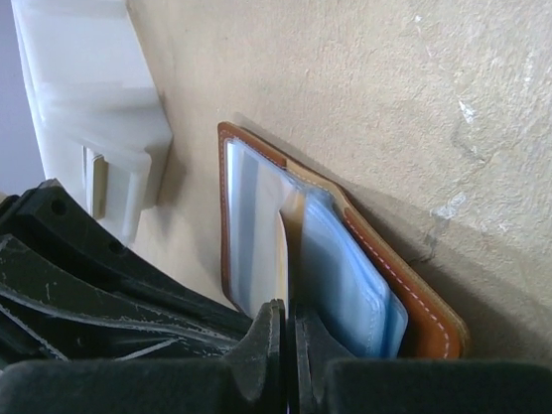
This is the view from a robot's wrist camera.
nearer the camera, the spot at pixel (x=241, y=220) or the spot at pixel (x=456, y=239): The spot at pixel (x=456, y=239)
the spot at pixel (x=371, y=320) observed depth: 4.6 inches
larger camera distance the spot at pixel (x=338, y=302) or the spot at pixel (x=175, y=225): The spot at pixel (x=175, y=225)
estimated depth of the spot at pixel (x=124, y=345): 8.3 inches
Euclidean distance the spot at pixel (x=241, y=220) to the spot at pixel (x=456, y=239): 4.6 inches
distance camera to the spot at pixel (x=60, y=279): 7.5 inches
